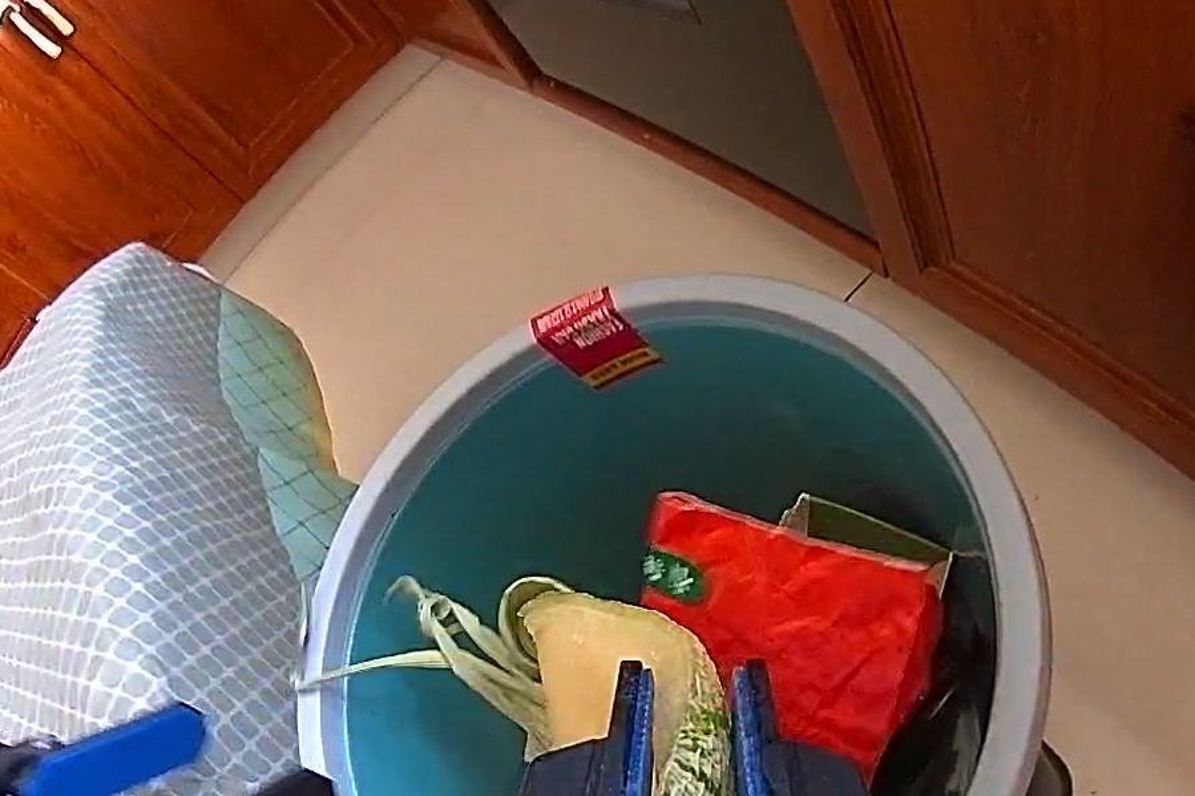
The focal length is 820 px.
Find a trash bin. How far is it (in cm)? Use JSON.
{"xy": [780, 391], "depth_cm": 27.6}
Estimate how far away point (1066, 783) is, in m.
0.500
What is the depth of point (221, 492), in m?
0.358
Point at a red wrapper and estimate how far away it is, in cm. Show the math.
Pixel: (839, 625)
Edges: (643, 598), (928, 683)
Size in the image = sqrt((928 - 643)^2 + (683 - 598)^2) = 297 px
Real size ≈ 8.1 cm
Depth = focal length * real size / size in the image = 820 * 8.1 / 297 = 22.4 cm
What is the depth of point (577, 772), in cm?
9.6
